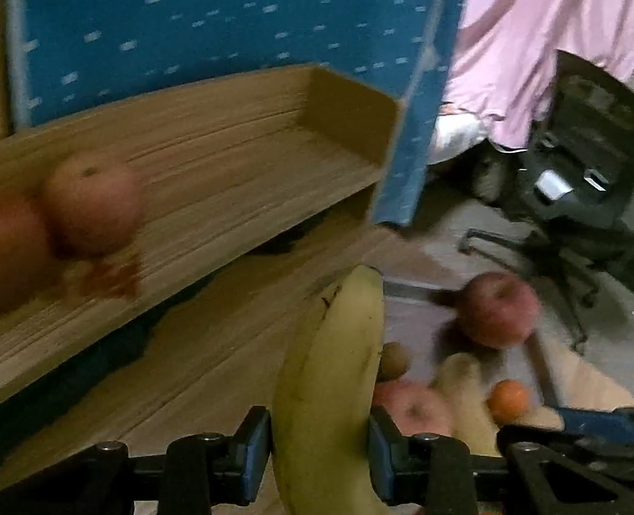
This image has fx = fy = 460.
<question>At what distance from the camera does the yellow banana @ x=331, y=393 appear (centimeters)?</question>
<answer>14 centimeters</answer>
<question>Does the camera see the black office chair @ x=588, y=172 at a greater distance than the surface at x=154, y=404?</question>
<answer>yes</answer>
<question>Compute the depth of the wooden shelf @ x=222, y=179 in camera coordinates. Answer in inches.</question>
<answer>14 inches</answer>
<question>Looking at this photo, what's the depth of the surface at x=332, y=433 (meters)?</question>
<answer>0.13 meters</answer>
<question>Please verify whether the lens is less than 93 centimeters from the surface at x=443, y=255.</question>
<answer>no</answer>
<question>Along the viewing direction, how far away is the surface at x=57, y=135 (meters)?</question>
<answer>0.25 meters</answer>
